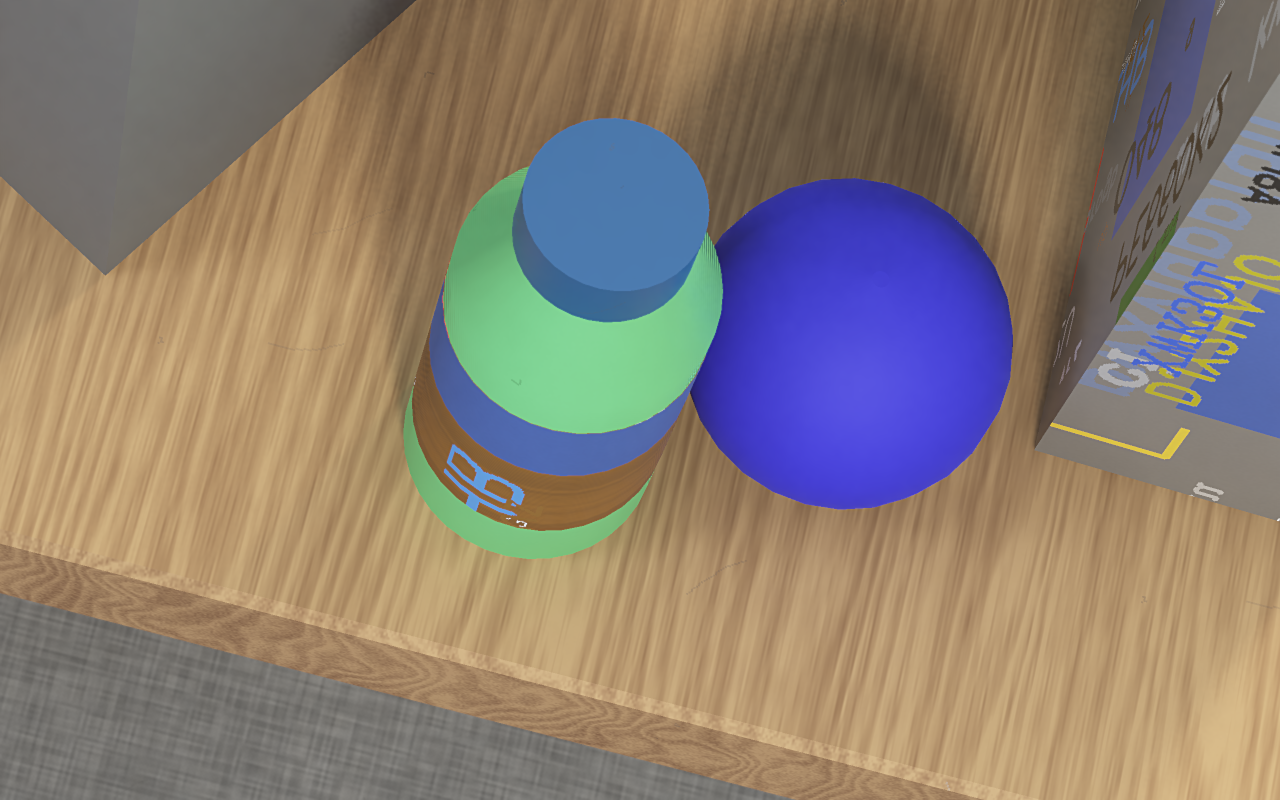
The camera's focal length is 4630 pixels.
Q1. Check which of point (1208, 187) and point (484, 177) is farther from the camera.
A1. point (484, 177)

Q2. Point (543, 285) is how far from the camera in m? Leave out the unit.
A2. 0.738

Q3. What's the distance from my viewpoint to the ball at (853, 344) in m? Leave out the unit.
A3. 0.787

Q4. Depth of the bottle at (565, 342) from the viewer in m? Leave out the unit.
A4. 0.746

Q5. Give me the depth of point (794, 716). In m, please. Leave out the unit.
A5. 0.820

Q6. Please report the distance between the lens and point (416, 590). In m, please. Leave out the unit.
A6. 0.817

